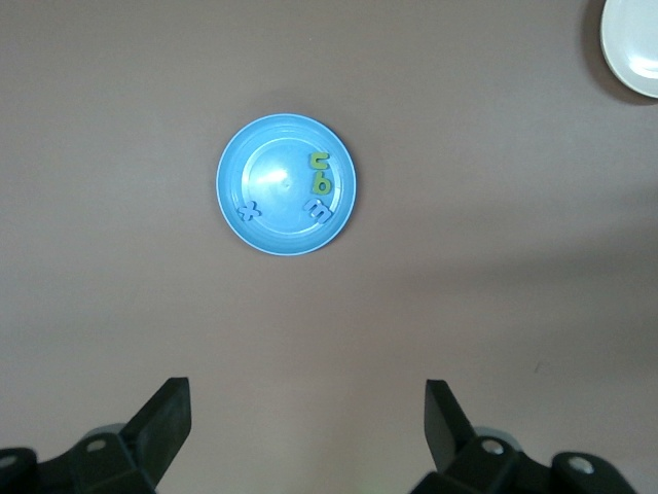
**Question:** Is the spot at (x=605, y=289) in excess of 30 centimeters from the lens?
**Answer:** yes

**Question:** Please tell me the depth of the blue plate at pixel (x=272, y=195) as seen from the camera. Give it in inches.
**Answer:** 23.1 inches

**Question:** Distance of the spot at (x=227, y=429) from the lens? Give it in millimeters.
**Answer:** 656 millimeters

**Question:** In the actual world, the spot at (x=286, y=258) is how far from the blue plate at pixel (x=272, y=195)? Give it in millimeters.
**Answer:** 98 millimeters

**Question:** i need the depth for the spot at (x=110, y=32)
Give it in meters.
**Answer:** 0.559 meters

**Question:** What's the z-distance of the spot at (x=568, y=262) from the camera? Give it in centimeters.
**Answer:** 59.5 centimeters

